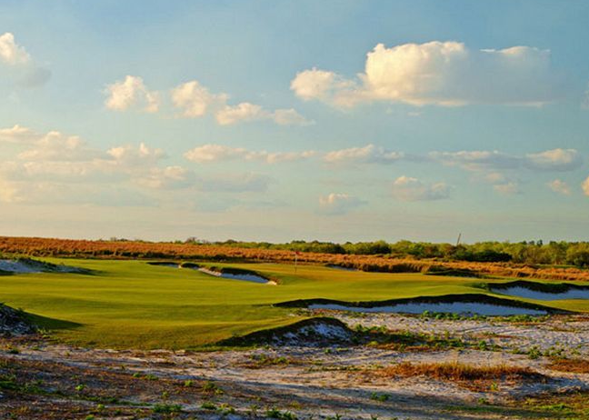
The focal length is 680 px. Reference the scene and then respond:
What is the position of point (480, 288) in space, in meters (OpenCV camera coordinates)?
(14.67, 6.24, 53.63)

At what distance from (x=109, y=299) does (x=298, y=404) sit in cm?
2280

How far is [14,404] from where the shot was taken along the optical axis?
14.9 m

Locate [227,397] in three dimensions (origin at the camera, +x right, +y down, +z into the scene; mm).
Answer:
(-1725, 4851, 17356)

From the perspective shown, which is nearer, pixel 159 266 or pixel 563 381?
pixel 563 381

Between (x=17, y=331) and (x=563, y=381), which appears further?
(x=17, y=331)

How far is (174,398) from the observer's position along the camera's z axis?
16.8 m

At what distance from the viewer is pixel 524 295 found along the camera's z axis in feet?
194

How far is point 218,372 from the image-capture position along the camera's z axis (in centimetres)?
2225

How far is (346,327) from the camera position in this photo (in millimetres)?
31925

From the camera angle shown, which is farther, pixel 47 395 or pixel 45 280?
pixel 45 280

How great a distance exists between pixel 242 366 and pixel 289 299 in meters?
16.6

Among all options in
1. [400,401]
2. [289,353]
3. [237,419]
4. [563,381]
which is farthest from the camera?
[289,353]

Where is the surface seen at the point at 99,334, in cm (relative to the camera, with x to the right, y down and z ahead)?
(-787, 502, 2731)

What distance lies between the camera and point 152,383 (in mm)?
18887

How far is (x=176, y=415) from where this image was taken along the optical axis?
47.0 feet

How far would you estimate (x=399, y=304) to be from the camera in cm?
4249

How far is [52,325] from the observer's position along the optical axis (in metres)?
28.6

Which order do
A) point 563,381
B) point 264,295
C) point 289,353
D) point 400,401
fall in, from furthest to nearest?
point 264,295 → point 289,353 → point 563,381 → point 400,401

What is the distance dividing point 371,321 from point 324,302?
16.7ft

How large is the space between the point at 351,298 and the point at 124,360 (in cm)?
2264

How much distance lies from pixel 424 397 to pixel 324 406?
3693mm

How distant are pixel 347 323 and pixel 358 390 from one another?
15283mm
